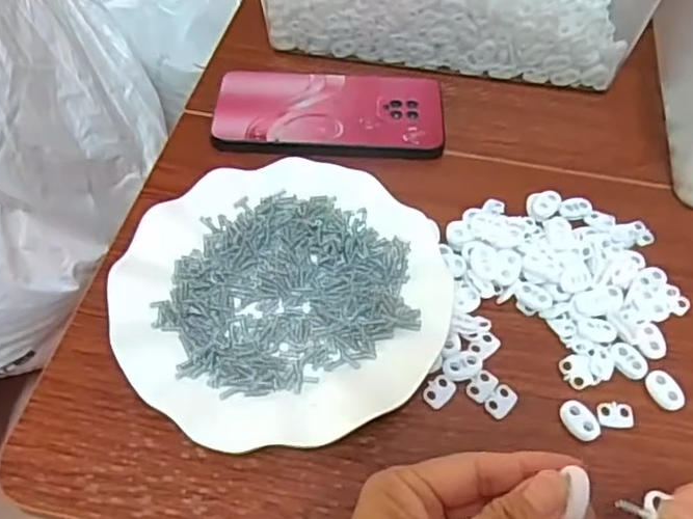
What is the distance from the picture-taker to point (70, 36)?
0.700 metres

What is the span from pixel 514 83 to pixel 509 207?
0.137 metres

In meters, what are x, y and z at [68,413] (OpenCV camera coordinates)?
(-0.144, 0.080, 0.341)

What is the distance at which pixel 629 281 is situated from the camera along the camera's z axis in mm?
392

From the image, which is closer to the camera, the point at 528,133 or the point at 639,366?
the point at 639,366

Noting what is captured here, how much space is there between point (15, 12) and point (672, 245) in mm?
616

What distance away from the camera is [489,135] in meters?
0.489

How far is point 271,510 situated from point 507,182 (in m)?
0.269

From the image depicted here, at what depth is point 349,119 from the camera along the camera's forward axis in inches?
18.50

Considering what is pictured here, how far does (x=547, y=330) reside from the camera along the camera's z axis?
0.380 metres

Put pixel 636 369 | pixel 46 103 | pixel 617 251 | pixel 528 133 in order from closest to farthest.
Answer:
pixel 636 369
pixel 617 251
pixel 528 133
pixel 46 103

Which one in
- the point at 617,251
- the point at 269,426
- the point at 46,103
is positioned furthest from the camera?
the point at 46,103

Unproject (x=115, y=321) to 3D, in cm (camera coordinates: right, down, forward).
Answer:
(-12.4, 3.3, 35.6)

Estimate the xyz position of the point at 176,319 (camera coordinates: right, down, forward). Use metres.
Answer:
(-0.095, 0.033, 0.366)

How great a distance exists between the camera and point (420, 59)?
512 millimetres

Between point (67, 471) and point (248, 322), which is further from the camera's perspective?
point (248, 322)

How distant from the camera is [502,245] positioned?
40.5 centimetres

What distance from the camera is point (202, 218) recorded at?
0.407 metres

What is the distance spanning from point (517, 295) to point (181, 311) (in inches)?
7.70

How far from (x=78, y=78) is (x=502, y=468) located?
605mm

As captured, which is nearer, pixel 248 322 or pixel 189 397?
pixel 189 397

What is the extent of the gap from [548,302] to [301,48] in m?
0.285

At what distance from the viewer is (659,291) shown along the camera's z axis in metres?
0.391
